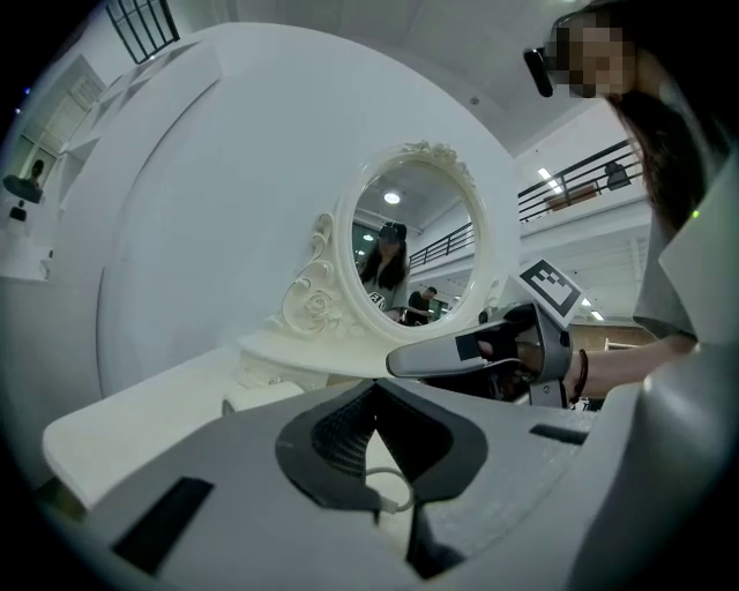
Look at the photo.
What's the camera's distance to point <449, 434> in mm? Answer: 51
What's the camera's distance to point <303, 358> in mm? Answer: 297
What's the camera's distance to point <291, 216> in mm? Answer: 413
